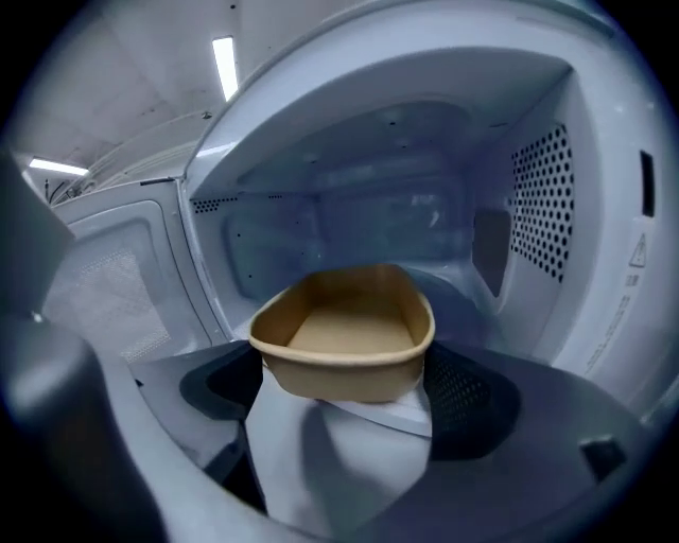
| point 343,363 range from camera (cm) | 6.3 |
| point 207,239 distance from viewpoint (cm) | 18.1 |
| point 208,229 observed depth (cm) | 18.0 |
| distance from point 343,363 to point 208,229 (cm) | 23.7 |
